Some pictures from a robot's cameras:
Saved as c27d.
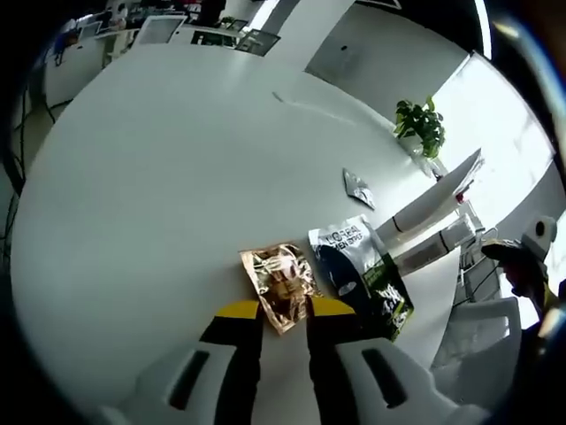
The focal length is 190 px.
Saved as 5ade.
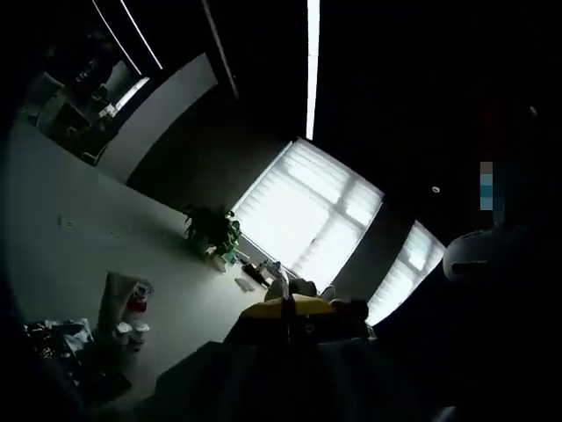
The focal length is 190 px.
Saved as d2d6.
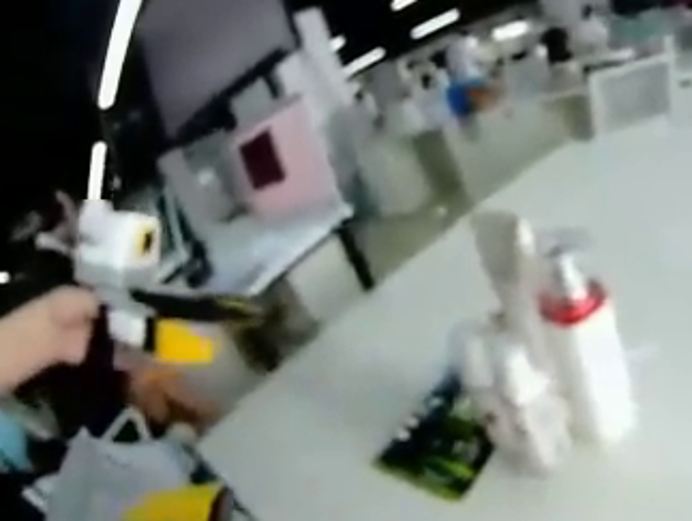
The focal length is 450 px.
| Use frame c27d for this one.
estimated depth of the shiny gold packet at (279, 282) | 0.134 m |
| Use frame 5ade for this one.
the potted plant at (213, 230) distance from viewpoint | 1.041 m |
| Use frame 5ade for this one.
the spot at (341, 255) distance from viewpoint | 2.471 m |
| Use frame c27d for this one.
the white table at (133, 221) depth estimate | 0.107 m |
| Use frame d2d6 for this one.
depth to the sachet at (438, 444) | 0.375 m |
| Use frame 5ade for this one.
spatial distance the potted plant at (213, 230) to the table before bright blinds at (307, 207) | 1.816 m |
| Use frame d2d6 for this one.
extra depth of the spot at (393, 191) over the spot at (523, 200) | 2.982 m |
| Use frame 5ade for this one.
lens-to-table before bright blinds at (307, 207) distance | 2.683 m |
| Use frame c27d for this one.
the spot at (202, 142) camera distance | 0.183 m |
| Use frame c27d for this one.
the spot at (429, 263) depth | 0.169 m |
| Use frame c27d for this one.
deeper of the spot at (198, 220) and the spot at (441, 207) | the spot at (441, 207) |
